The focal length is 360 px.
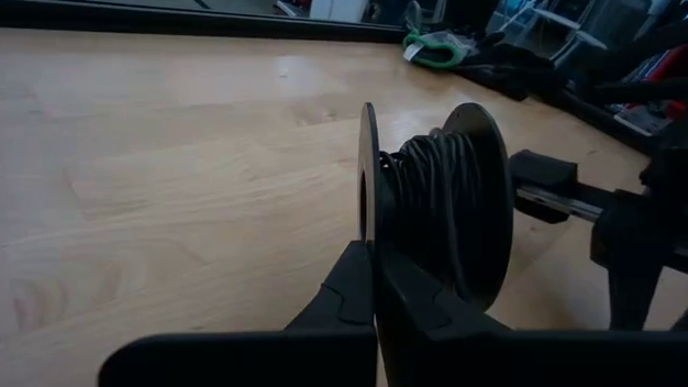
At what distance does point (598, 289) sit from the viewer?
0.22m

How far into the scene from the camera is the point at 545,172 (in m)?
0.20

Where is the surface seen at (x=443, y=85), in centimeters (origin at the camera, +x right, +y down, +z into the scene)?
(12.4, -13.5, 44.5)

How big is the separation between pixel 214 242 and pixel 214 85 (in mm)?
163

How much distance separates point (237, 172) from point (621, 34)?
11.351ft

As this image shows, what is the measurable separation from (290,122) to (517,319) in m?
0.19

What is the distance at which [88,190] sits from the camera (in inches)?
6.46

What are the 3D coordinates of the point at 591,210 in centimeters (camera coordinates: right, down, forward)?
(13.2, 0.9, 18.9)

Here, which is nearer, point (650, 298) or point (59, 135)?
point (650, 298)

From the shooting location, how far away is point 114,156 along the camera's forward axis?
0.19 metres

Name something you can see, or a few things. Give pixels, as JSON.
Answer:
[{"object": "small black spool", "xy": [451, 206]}]

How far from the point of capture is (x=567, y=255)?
23.9cm

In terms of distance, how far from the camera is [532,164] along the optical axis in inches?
8.03

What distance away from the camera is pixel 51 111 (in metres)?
0.20

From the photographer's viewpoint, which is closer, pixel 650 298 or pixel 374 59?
pixel 650 298

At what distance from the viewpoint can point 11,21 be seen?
0.846ft

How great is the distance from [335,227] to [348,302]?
0.13 meters

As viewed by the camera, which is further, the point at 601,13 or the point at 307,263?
the point at 601,13
